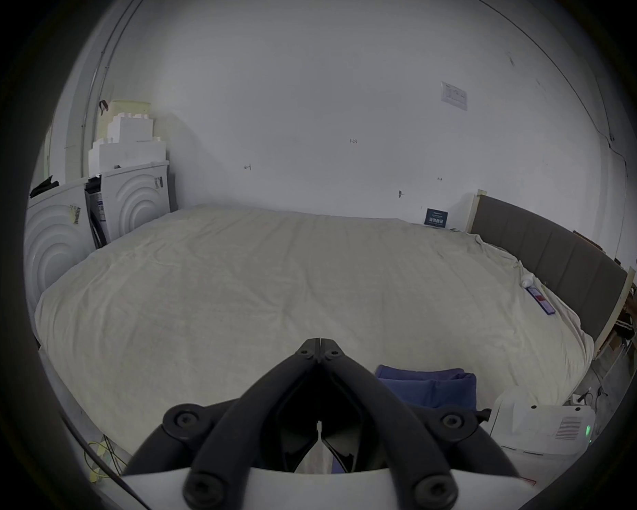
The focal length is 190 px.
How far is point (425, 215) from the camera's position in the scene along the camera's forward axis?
1165 millimetres

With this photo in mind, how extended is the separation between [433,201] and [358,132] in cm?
65.8

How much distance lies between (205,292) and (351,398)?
0.42 metres

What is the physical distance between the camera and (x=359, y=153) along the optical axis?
1036 mm

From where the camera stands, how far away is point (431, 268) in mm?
583

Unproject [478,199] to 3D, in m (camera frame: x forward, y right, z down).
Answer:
(0.999, 1.091, -0.378)

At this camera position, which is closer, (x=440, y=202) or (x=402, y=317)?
(x=402, y=317)

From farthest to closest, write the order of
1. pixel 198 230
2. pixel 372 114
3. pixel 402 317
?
pixel 372 114, pixel 198 230, pixel 402 317

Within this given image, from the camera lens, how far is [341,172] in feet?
3.58

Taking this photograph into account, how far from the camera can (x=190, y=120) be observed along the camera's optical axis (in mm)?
947

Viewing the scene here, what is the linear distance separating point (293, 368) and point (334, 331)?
27.7 cm

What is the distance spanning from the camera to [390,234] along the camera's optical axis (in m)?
0.87

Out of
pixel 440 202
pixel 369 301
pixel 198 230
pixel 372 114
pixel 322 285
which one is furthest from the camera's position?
pixel 440 202

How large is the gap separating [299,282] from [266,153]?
95.0 centimetres

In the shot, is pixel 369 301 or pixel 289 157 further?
pixel 289 157

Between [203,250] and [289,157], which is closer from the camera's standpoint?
[203,250]

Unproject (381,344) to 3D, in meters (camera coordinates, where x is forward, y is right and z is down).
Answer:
(0.313, 0.112, 0.161)

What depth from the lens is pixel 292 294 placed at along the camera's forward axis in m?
0.42

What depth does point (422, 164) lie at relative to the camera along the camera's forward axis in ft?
3.37

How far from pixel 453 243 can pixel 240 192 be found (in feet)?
4.23

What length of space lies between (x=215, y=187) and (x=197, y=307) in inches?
42.91

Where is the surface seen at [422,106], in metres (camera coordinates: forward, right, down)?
(0.860, 0.646, -0.928)

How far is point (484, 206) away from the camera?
93.3 centimetres
